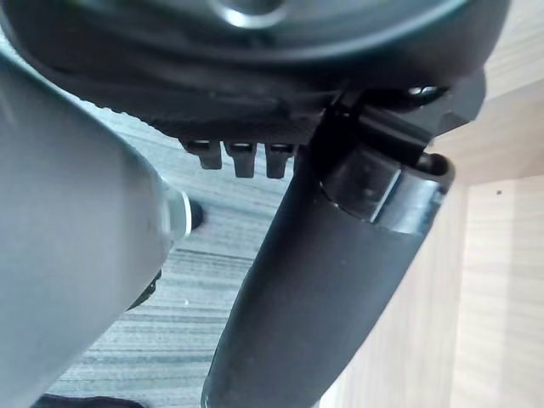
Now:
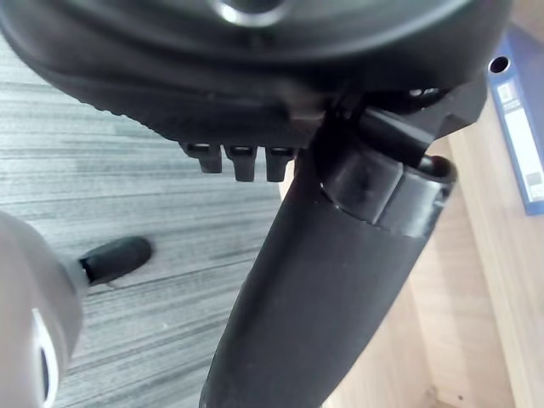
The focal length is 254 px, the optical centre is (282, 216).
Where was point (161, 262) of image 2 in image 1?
[207, 235]
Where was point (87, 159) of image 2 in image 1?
hidden
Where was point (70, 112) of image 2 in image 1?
hidden
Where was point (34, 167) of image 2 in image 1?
hidden
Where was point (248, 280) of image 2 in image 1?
on the gripper
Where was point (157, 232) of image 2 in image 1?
[213, 203]
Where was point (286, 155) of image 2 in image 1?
on the gripper
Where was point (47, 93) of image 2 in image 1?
hidden
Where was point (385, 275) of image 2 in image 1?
on the gripper
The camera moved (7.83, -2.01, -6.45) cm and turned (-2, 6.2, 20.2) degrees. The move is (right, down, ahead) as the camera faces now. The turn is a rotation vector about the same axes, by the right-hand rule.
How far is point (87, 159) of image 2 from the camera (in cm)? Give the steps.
Same point in image 1: hidden, so can't triangulate
Estimated depth ~ 52.7 cm
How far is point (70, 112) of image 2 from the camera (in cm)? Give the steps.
Same point in image 1: hidden, so can't triangulate
Estimated depth ~ 52.6 cm
